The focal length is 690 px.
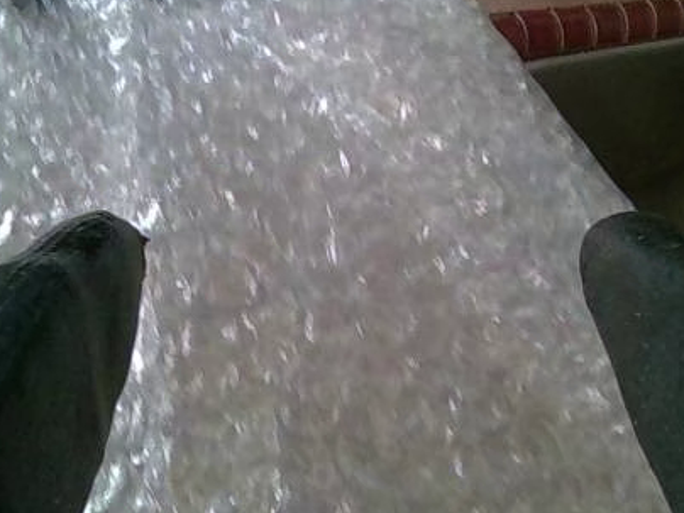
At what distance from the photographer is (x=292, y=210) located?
0.152 m

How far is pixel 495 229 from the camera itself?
15.5 cm

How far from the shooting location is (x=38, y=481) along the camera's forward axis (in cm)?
6.8

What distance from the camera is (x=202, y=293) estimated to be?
13.6cm

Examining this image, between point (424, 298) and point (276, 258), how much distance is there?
1.25 inches

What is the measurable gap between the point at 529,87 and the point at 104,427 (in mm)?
145

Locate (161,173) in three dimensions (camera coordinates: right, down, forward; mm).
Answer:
(-41, -19, 154)

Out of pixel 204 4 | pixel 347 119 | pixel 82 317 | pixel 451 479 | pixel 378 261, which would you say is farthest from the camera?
pixel 204 4

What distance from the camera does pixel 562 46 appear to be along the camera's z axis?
0.280 meters

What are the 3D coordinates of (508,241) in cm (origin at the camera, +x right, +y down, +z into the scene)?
(3.7, -0.4, 15.3)

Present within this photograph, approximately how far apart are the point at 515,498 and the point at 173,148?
10.4 centimetres

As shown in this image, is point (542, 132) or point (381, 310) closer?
point (381, 310)

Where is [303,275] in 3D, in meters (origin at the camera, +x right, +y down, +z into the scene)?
(-0.008, 0.004, 0.141)

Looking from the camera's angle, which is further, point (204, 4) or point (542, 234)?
point (204, 4)

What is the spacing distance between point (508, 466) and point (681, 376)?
0.052 meters

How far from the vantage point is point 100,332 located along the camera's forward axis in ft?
0.278

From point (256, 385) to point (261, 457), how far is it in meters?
0.013

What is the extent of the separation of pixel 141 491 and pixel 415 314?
0.060 m

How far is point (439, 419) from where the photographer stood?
126 millimetres

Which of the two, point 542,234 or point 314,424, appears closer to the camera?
point 314,424

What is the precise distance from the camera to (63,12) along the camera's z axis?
0.609 feet

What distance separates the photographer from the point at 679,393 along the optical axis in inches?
3.08

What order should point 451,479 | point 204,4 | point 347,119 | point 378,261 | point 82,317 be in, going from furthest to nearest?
point 204,4 → point 347,119 → point 378,261 → point 451,479 → point 82,317
